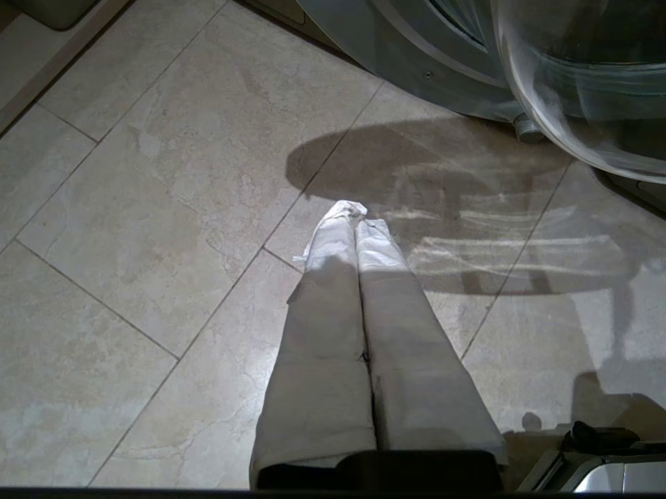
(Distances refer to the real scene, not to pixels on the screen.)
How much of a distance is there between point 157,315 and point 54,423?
212 millimetres

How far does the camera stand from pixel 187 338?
2.240 feet

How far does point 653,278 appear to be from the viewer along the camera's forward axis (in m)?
0.72

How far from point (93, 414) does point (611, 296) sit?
0.81 m

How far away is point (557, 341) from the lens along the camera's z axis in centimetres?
70.3

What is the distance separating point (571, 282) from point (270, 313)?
18.68 inches

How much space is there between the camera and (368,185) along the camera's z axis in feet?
2.45

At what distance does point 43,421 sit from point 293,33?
76.7 cm

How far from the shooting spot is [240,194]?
2.443ft

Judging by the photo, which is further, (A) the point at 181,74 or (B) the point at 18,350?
(A) the point at 181,74

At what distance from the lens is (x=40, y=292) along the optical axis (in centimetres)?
69.4

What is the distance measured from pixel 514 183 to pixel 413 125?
192mm

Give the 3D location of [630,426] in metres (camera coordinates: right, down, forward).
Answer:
(0.425, 0.254, 0.663)

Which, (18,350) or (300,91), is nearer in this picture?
(18,350)

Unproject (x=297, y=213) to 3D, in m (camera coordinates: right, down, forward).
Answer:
(-0.058, -0.058, 0.734)

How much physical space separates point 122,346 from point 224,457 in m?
0.23

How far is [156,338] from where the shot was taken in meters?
0.68

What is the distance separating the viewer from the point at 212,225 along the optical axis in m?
0.73

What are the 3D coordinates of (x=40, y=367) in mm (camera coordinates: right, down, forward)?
(-443, 179, 663)

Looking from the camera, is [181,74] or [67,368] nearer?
[67,368]

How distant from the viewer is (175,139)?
775mm
